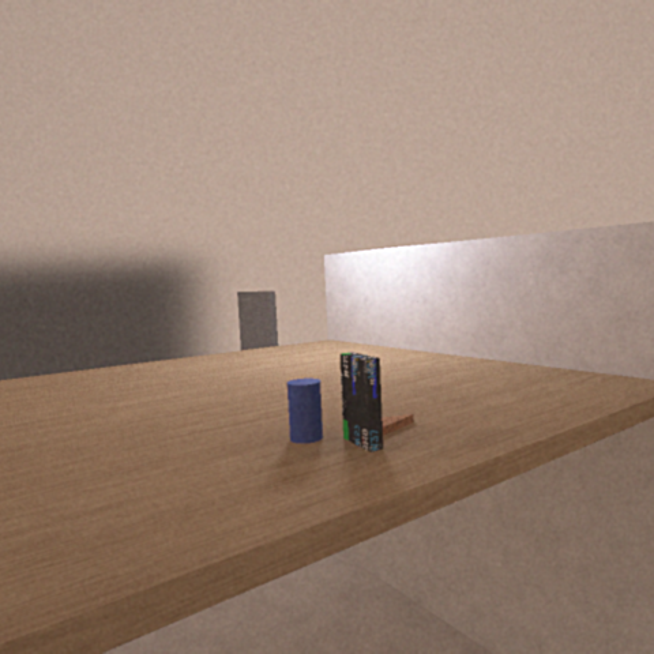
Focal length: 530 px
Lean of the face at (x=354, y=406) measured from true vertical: 0°
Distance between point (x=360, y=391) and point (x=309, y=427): 82mm
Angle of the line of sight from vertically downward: 85°
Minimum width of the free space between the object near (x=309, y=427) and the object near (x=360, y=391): 25mm
